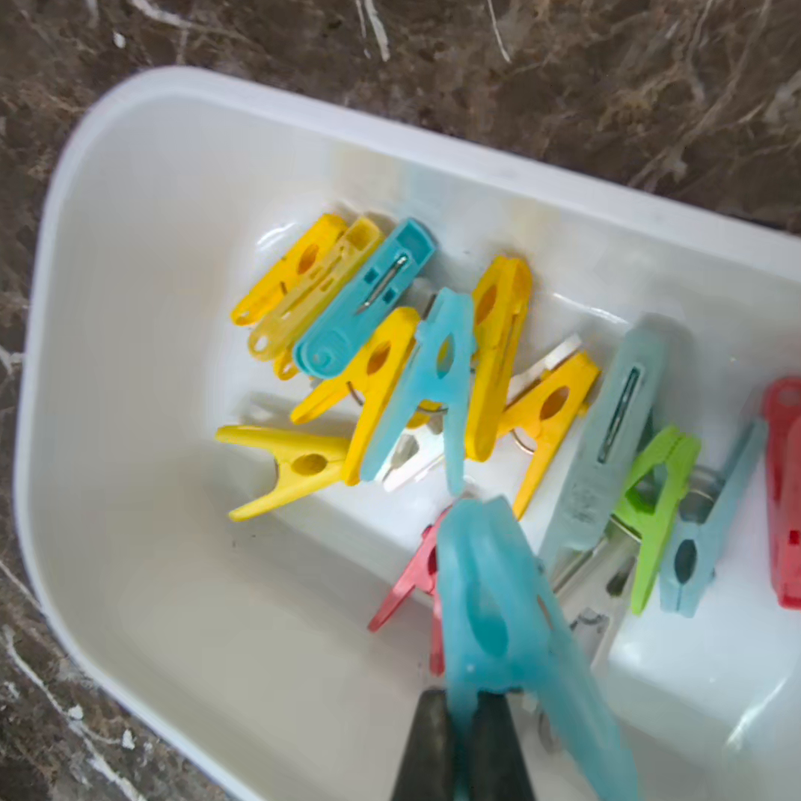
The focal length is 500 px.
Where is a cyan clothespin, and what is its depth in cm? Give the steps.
Location: (696, 546)
Opposite edges: (669, 612), (737, 442)
Apparent span = sqrt((737 - 669)^2 + (612 - 442)^2) = 183 px
Physical span ≈ 4.9 cm
Distance from the camera = focal length * physical span / apparent span = 500 * 4.9 / 183 = 13.4 cm
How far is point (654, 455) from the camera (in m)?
0.131
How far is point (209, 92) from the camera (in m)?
0.114
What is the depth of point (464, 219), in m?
0.149
